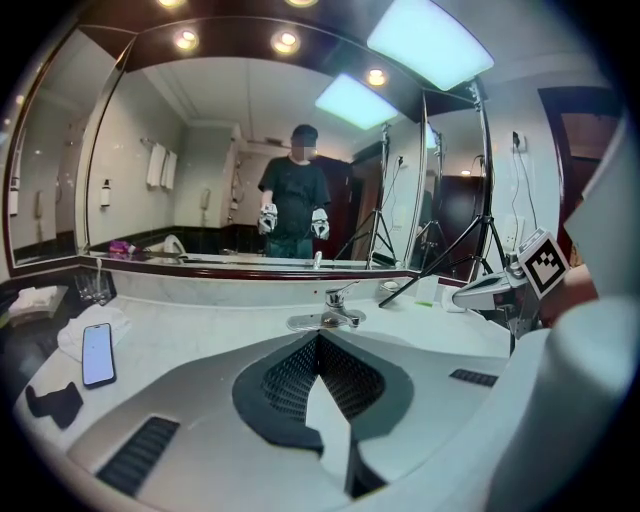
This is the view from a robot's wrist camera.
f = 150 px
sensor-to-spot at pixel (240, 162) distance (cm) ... 188.2
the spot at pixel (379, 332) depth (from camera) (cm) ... 42.0
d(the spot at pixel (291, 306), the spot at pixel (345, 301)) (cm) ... 21.5
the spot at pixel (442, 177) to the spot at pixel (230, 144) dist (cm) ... 209.0
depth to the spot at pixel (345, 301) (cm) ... 57.7
